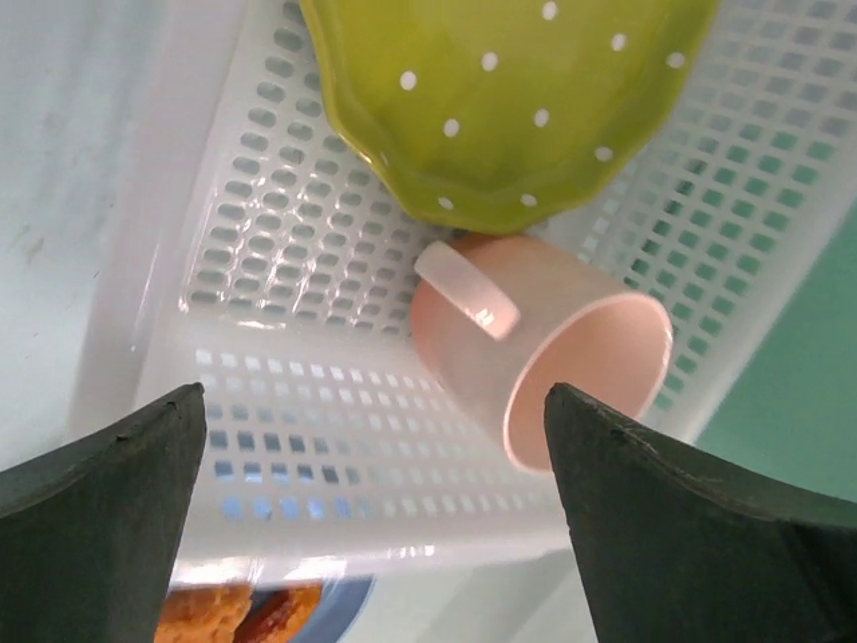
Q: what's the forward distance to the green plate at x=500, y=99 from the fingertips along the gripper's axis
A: 15 centimetres.
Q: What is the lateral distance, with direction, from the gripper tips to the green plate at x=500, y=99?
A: 5 centimetres right.
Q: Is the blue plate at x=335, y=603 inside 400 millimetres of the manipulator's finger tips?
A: Yes.
